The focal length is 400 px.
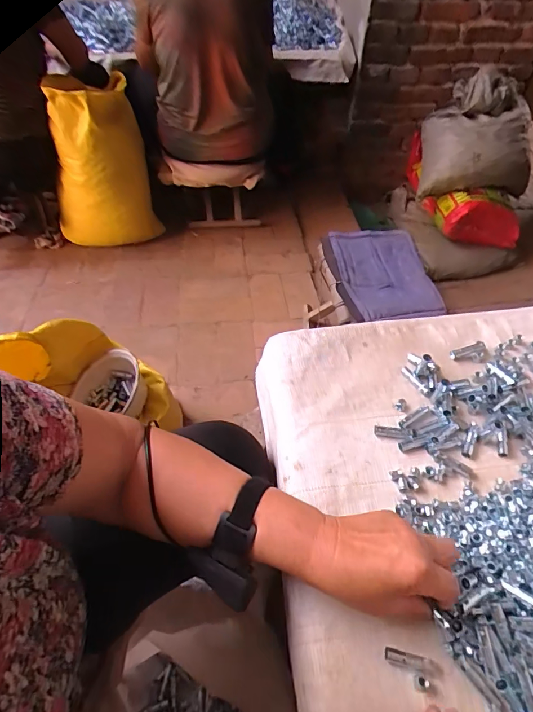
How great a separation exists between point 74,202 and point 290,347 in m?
1.136

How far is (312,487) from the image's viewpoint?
1.454 ft

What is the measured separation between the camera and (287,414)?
501 millimetres

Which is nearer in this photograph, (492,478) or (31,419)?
(31,419)

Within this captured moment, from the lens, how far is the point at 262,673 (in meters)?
0.605

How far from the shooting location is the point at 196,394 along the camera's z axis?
1.112 meters

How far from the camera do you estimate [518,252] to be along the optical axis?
6.899ft

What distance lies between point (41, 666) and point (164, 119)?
4.527ft

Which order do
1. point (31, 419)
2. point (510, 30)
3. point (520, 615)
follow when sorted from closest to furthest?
point (31, 419)
point (520, 615)
point (510, 30)

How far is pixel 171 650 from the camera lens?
66.6 cm

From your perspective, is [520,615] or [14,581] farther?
[520,615]

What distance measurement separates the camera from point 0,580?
0.300 metres

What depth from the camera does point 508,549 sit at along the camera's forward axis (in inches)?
15.40

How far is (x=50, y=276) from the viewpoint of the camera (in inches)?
56.11

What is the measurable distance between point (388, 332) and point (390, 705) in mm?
413

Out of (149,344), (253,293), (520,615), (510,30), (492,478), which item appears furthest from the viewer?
(510,30)

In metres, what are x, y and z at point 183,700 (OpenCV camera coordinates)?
(-0.144, 0.599, 0.703)

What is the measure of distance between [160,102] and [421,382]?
1194 mm

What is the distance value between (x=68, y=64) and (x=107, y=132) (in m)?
0.302

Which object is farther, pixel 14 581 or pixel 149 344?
pixel 149 344

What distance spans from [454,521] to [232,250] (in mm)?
1351

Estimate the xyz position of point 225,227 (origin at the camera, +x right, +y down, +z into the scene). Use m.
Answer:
(-0.163, -0.504, 1.590)

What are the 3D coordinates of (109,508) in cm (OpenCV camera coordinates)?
(-15.6, 15.1, 40.0)
